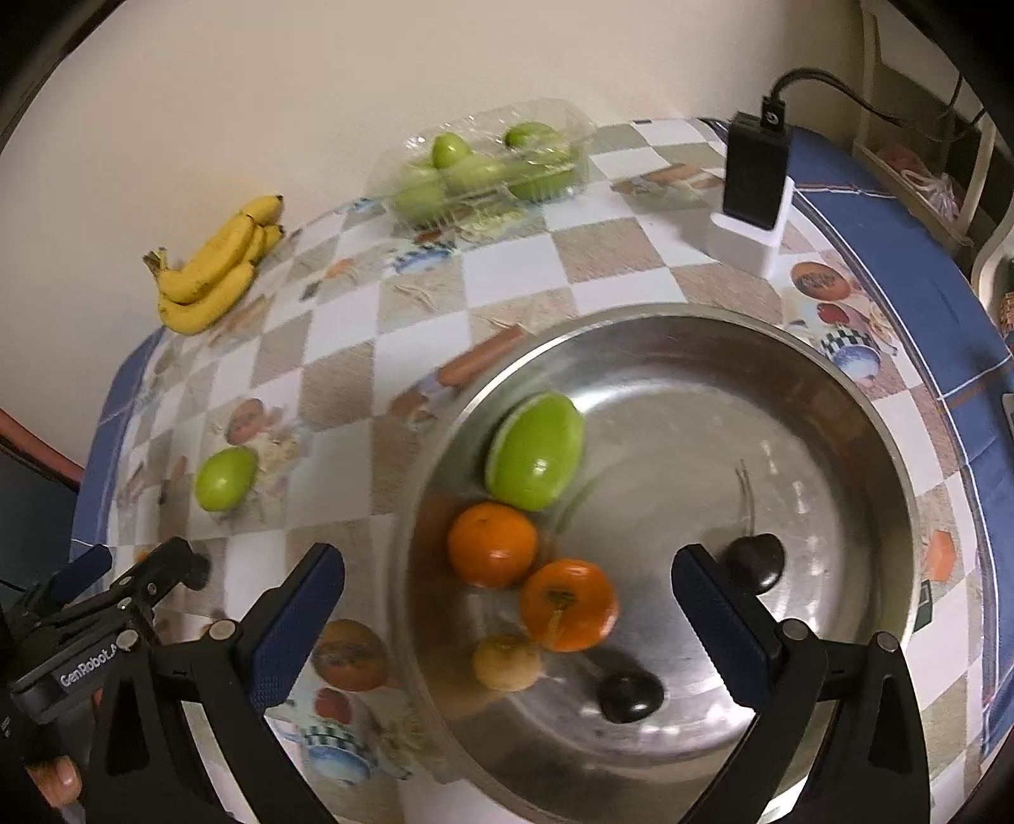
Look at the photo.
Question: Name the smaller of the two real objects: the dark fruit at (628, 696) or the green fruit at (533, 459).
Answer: the dark fruit

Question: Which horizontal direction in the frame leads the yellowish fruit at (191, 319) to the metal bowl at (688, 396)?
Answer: right

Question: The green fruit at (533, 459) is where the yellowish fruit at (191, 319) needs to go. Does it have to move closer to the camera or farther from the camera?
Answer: closer

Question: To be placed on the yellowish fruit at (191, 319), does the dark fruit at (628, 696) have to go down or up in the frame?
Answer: up

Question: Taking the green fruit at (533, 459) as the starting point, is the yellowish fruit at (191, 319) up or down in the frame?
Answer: up

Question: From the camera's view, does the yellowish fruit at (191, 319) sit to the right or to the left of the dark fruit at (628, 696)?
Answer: left

